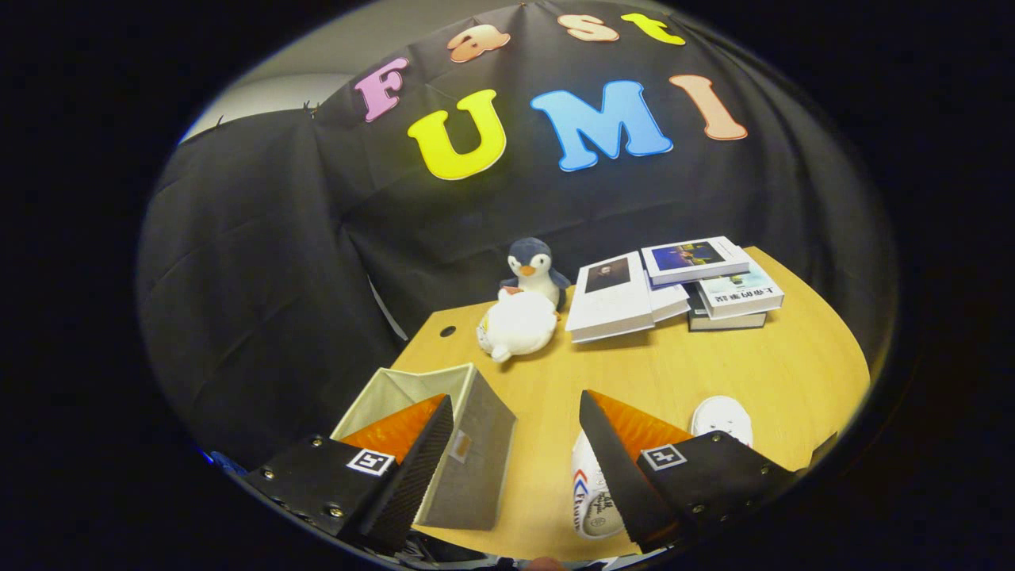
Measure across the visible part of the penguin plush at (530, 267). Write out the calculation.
Real size: about 16.6 cm
Endpoints: (508, 258), (570, 283)
Size in the image = sqrt((570 - 508)^2 + (283 - 258)^2) = 67 px
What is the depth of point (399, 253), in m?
0.968
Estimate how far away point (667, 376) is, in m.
0.355
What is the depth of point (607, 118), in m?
0.545
